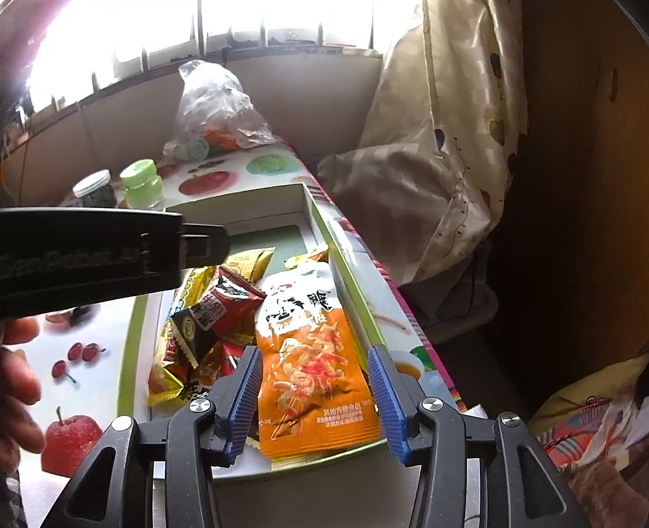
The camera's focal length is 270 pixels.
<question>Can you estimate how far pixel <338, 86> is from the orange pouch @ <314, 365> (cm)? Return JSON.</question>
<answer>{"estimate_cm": 67.0}</answer>
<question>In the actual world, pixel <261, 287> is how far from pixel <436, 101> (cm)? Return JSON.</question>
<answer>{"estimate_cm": 49.4}</answer>
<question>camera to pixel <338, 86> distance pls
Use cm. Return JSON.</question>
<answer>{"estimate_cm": 57.9}</answer>
